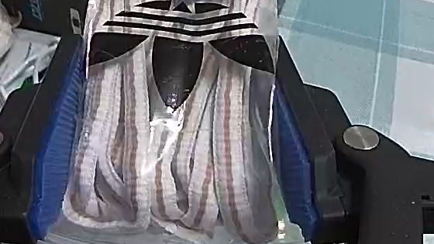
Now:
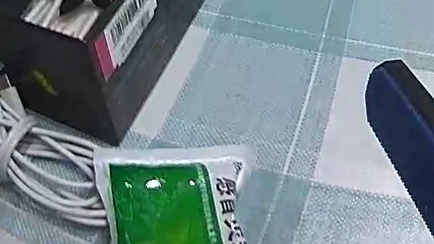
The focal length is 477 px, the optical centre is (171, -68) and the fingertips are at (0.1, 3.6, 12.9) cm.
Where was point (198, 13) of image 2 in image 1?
[279, 17]
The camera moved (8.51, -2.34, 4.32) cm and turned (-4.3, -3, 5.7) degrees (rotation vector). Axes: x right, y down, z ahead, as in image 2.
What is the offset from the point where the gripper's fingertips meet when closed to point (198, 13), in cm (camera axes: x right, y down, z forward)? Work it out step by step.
In image 1: (279, 17)
Lens distortion: small
Without the rotation = (279, 17) rotated by (4.3, 3, -5.7) degrees = (311, -31)
Disparity in x = 311 − 198 = 113 px
Pixels from centre = 311 − 171 = 140 px
Depth = (focal length × move right − pixels from centre × move ahead) ÷ disparity = (477 × 8.51 − 140 × 4.32) ÷ 113 = (4059.27 − 604.8) ÷ 113 = 3454.47 ÷ 113 = 30.6 cm
Right of the camera = (x − centre x) × depth ÷ focal length = (198 − 171) × 30.6 ÷ 477 = 1.7 cm
Down from the camera = (y − centre y) × depth ÷ focal length = (13 − (-68)) × 30.6 ÷ 477 = 5.2 cm
From the fingertips = (right, down, depth) − fingertips = (1.7, 5.2, 30.6) − (0.1, 3.6, 12.9) = (1.6, 1.6, 17.7) cm
Between the fingers? no
